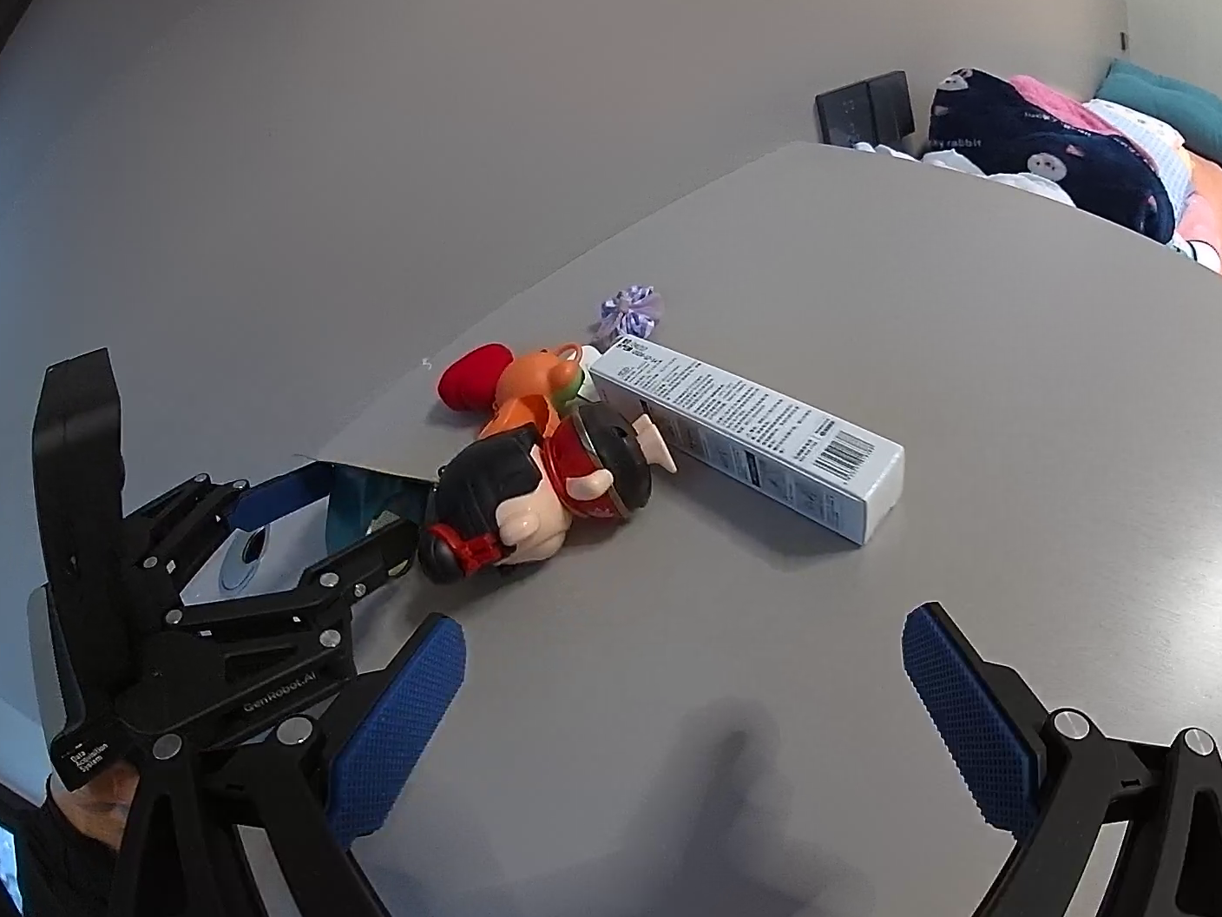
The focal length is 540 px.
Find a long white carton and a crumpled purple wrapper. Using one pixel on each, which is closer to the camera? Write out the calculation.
Long white carton: pixel (752, 426), depth ≈ 18.7 cm
Crumpled purple wrapper: pixel (629, 312), depth ≈ 28.2 cm
Comparison: 18.7 < 28.2
Closer to the camera: long white carton
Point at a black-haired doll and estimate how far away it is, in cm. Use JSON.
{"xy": [542, 491], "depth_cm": 17.7}
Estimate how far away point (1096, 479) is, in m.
0.161
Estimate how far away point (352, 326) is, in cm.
30.0
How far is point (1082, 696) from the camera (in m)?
0.119
